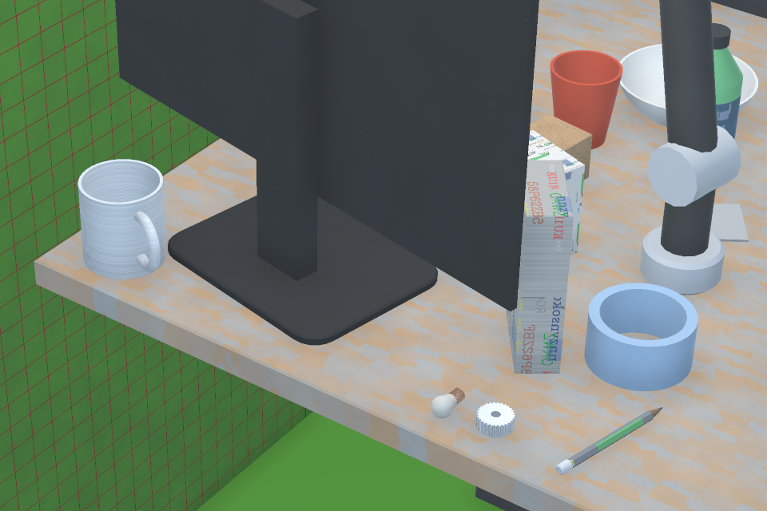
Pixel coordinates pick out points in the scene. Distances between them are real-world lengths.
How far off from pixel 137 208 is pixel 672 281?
49.3 cm

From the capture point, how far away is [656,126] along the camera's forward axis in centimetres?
212.9

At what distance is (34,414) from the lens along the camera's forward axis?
2.55m

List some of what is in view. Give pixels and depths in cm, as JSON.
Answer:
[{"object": "mug", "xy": [122, 219], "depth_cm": 184.0}, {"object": "pencil", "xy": [606, 441], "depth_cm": 168.5}]

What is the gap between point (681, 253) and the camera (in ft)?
6.12

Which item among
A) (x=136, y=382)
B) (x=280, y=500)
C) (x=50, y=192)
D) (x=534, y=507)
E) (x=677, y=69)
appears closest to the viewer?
(x=534, y=507)

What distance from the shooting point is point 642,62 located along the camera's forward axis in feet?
7.14

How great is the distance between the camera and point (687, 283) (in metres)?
1.86

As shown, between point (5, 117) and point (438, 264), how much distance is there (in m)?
0.75

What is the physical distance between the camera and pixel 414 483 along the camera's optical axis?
3026 millimetres

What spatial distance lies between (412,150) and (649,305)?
269mm

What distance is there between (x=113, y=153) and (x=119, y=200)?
592 millimetres

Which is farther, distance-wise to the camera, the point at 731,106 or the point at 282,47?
the point at 731,106

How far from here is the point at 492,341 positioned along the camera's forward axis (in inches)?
71.27

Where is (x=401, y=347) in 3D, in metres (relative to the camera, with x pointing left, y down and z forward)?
(-0.016, 0.082, 1.799)

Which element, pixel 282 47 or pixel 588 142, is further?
pixel 588 142

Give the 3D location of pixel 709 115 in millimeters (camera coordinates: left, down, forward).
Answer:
(-288, -124, 1797)

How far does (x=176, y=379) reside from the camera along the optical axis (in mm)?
2797
